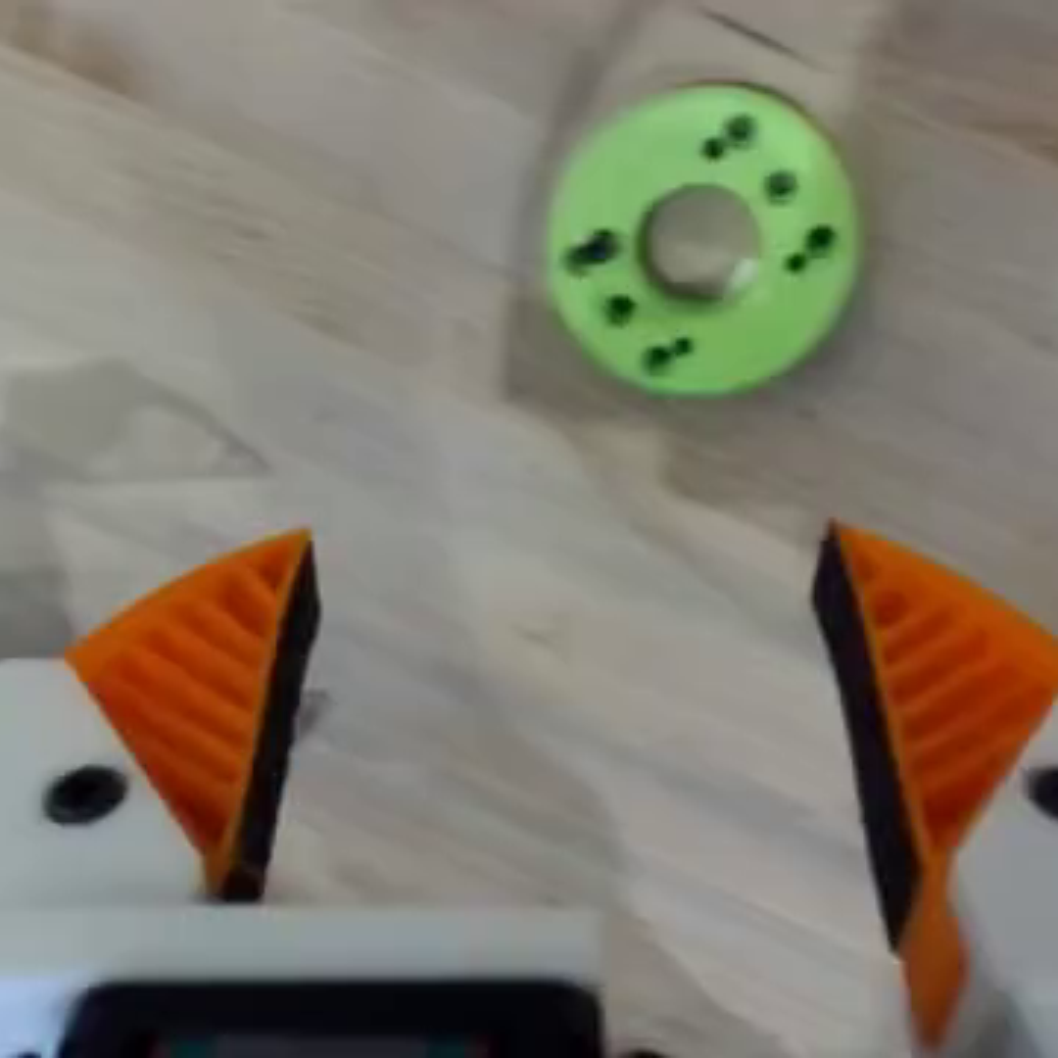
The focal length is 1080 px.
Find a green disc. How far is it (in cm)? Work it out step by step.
Position in the image: (721, 136)
Edge pixels: (548, 240), (859, 240)
Size in pixels = 859 - 548 = 311 px
True size ≈ 8.8 cm
Distance from the camera = focal length · true size / size in pixels = 1080 · 8.8 / 311 = 30.6 cm
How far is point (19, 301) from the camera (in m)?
0.383
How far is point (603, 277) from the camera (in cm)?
31.7
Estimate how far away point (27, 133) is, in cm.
35.9
